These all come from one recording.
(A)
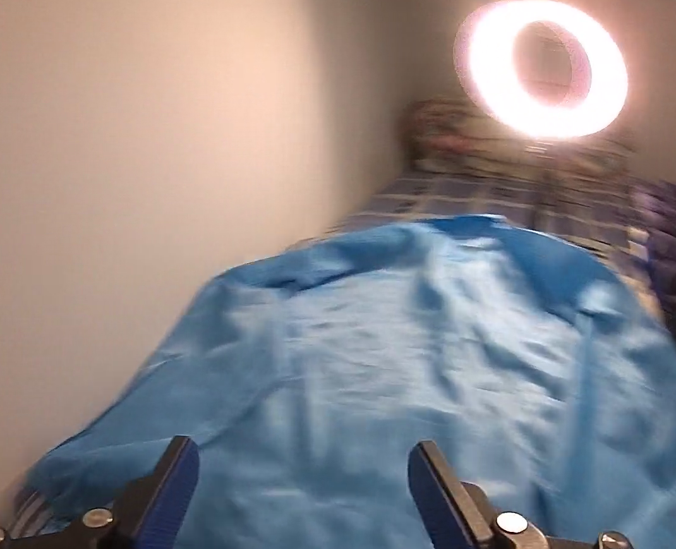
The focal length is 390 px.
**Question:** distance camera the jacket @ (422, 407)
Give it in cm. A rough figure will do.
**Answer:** 36cm.

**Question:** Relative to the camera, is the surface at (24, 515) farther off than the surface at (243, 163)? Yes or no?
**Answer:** No.

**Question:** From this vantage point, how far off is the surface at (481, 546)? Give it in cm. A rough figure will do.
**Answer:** 6cm.

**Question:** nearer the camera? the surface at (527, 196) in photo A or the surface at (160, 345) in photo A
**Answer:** The surface at (160, 345) in photo A.

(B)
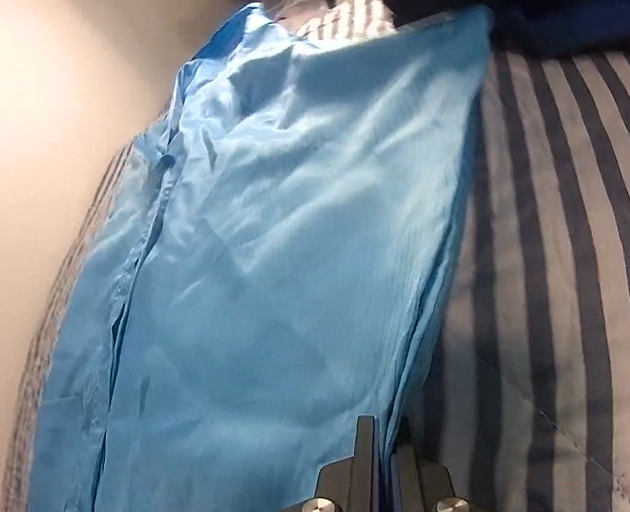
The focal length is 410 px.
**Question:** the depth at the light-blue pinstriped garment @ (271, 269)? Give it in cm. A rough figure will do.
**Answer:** 25cm.

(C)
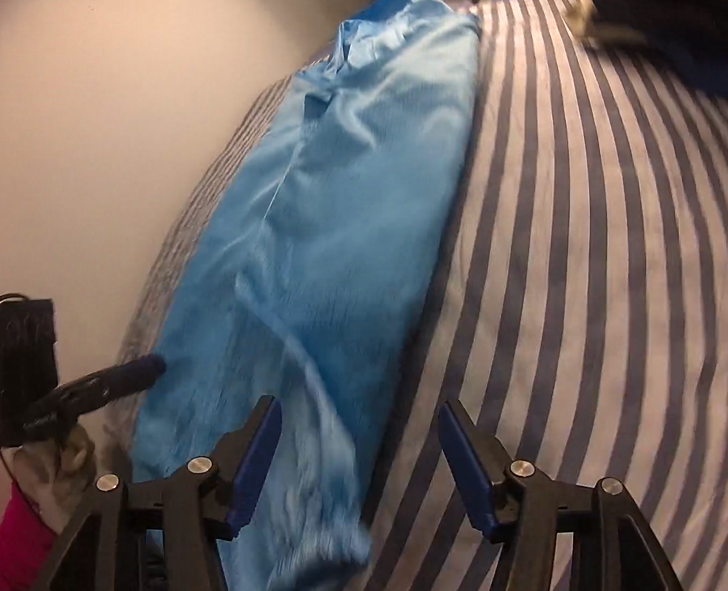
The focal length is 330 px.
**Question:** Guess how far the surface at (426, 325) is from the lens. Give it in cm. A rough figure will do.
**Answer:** 17cm.

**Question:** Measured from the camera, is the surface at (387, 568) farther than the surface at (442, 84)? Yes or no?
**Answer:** No.

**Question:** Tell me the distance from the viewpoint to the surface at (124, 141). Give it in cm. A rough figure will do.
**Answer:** 42cm.

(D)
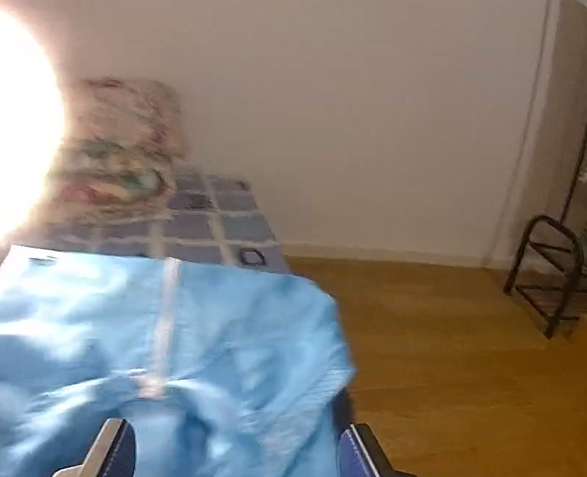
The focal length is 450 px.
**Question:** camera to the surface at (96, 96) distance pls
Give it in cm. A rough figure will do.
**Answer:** 92cm.

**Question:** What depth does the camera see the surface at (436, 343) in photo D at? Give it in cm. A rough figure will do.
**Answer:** 131cm.

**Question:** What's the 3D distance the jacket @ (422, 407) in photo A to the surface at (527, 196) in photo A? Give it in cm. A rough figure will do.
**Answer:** 84cm.

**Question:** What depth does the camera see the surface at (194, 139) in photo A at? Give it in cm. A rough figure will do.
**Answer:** 53cm.

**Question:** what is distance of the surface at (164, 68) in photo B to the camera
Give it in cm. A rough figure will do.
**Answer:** 85cm.

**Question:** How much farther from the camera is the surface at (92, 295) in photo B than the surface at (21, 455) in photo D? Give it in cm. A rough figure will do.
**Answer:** 15cm.

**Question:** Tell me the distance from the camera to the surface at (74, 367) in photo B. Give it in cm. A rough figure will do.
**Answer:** 34cm.

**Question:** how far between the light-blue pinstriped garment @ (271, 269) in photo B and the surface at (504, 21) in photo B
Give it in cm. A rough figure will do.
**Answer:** 22cm.

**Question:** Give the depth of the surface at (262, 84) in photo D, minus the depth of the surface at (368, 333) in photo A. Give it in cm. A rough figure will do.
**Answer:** 98cm.

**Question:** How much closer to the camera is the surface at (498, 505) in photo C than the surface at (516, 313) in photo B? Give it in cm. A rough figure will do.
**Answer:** 9cm.

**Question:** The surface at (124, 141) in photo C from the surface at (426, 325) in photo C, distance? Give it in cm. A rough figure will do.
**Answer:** 59cm.

